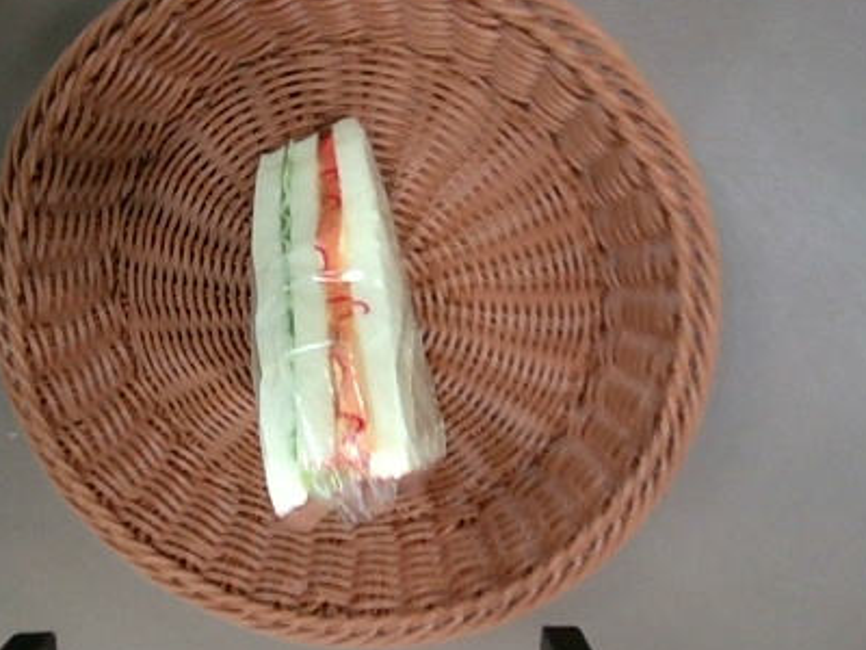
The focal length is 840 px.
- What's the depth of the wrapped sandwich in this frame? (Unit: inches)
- The scene depth at the wrapped sandwich is 10.8 inches.
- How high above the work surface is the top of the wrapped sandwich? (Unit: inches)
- Measured up from the work surface, the highest point of the wrapped sandwich is at 4.7 inches.
